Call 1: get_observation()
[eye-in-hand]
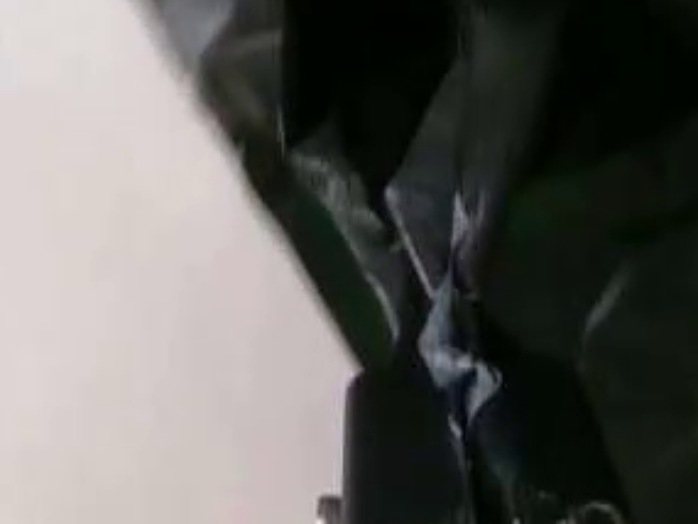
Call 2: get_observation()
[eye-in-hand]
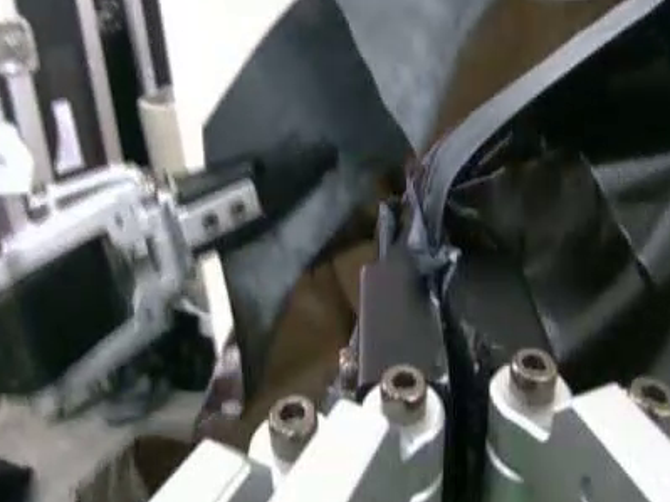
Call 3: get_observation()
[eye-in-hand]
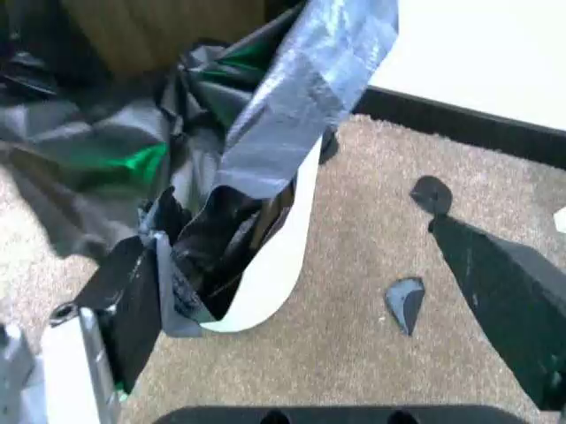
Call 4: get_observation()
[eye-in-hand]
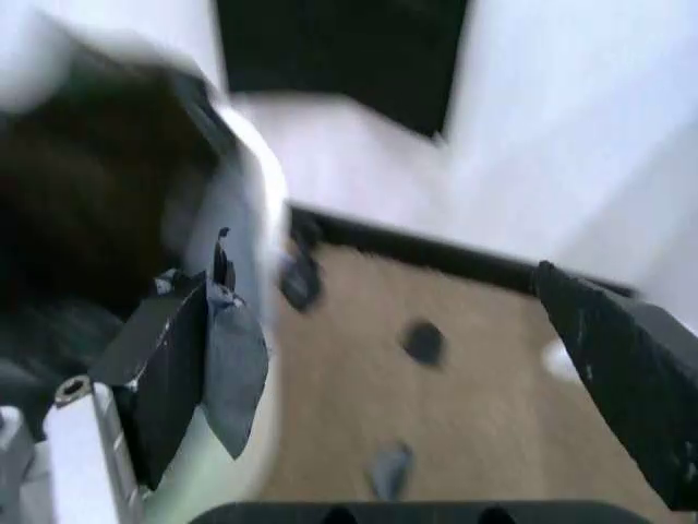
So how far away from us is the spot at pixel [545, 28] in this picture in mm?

397

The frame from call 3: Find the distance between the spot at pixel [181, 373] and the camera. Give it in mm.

354

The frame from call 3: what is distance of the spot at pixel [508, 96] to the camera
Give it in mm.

458

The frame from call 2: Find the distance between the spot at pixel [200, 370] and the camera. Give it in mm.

1322

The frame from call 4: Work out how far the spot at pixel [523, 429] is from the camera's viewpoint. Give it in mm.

476

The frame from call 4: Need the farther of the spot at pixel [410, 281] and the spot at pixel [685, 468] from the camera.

spot at pixel [410, 281]

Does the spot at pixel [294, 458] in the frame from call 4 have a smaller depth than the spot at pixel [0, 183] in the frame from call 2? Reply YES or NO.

YES

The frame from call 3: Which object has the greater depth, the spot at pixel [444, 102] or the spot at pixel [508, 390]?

spot at pixel [444, 102]

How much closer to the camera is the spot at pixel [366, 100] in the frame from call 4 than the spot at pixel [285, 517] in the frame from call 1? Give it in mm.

100

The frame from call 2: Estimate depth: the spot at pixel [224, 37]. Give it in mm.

748

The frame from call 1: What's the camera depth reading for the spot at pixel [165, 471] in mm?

582

